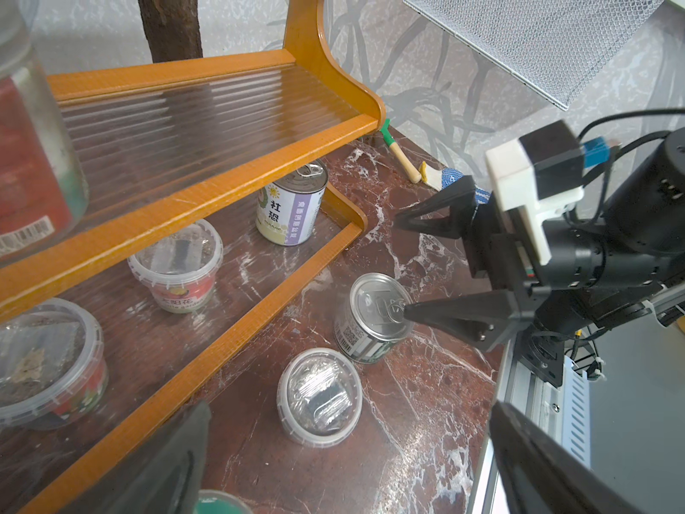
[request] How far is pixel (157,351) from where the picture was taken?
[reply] 0.26 meters
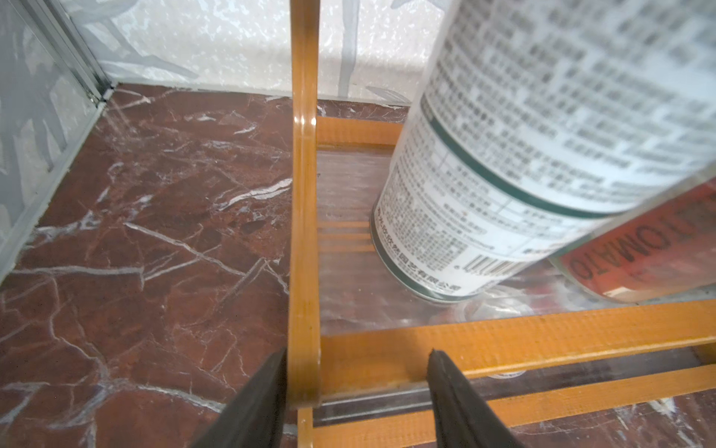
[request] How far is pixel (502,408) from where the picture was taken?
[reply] 0.22 meters
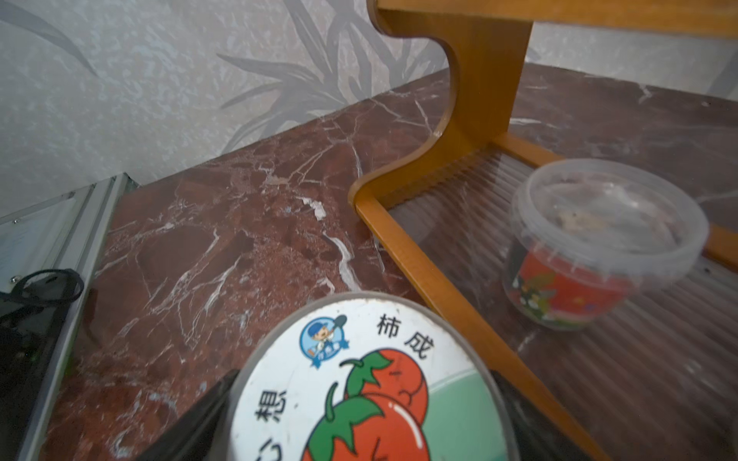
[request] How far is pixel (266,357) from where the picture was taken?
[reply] 0.08 meters
